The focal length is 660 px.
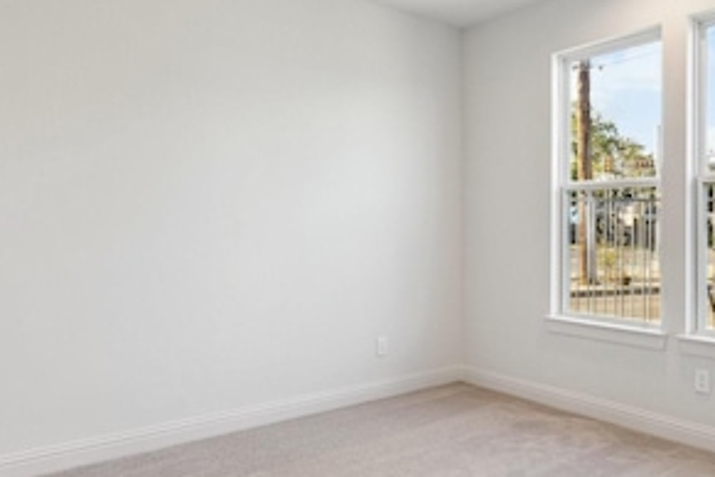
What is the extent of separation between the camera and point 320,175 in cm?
418

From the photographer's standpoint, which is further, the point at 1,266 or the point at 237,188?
the point at 237,188

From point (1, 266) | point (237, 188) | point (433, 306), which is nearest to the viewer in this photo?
point (1, 266)

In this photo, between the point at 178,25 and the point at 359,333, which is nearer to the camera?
the point at 178,25

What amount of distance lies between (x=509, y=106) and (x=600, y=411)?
6.88ft

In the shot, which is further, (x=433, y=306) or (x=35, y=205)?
(x=433, y=306)

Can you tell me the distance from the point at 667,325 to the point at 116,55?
3.22 m

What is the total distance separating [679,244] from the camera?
3421mm

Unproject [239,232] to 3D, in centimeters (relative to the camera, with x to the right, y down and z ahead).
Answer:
(-65, -3, 385)

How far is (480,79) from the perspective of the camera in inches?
186

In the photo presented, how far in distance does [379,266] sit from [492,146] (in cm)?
119

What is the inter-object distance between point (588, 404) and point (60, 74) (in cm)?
339

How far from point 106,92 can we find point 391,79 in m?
1.89

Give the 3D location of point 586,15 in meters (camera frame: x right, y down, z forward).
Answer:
(1.43, -1.37, 3.93)

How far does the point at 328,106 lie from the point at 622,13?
1.86 metres

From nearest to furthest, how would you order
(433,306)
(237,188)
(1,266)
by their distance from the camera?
(1,266), (237,188), (433,306)

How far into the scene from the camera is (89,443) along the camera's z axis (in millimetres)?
3355

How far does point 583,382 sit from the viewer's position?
155 inches

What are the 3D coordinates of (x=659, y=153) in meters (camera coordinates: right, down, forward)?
(1.72, -0.48, 3.56)

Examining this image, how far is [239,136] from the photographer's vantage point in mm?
3840

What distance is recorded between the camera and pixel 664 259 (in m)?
3.50

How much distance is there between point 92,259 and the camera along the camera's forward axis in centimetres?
337

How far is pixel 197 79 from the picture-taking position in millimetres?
3676
